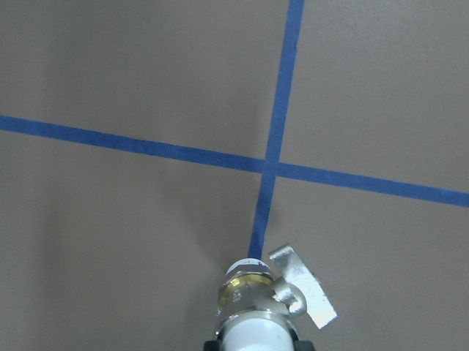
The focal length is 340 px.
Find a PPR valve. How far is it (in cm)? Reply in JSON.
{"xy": [255, 298], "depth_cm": 16.9}
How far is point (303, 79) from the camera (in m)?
0.229
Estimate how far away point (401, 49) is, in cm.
22.6
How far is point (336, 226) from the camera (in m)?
0.241
